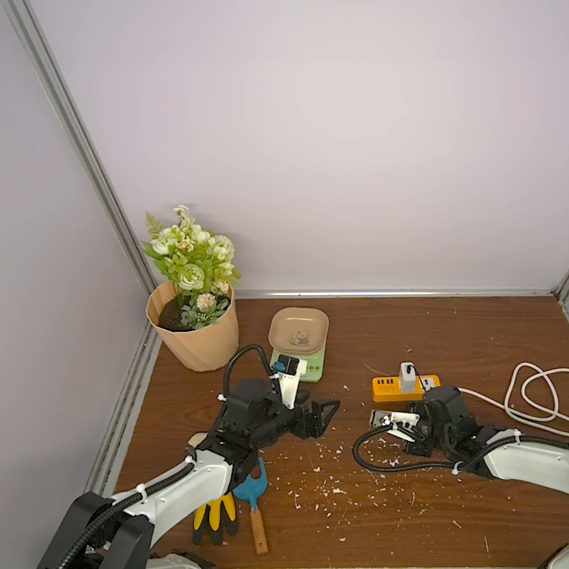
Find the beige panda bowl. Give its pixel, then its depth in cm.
(293, 330), 110.3 cm
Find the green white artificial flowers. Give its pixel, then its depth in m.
(199, 265), 0.918 m
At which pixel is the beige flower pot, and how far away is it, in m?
(200, 326), 0.921 m
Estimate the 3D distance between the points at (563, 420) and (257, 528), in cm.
70.8
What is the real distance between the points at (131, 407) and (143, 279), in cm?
36.0
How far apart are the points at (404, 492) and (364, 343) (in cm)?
40.0
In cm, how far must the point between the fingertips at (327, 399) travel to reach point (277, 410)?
12.8
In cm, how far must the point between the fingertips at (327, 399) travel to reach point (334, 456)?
15.6
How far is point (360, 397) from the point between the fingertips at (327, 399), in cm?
18.6
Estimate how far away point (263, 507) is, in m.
0.86
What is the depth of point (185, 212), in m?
0.95
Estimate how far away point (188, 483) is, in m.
0.55
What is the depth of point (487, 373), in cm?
106.4
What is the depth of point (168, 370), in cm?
107.4
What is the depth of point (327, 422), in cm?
78.1
